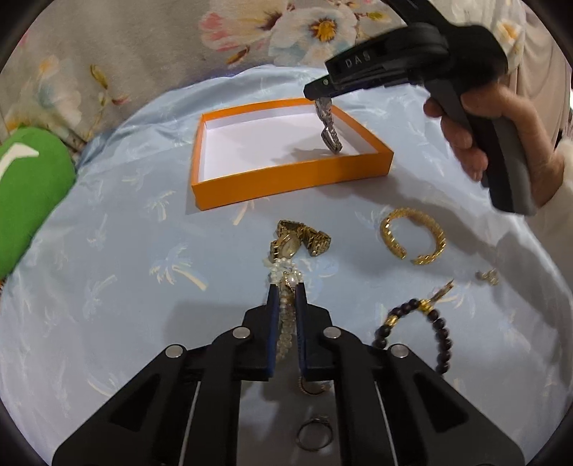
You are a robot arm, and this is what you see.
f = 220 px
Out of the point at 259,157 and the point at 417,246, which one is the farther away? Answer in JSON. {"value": "point at 259,157"}
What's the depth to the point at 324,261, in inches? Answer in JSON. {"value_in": 6.3}
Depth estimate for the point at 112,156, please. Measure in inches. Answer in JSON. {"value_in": 10.6}
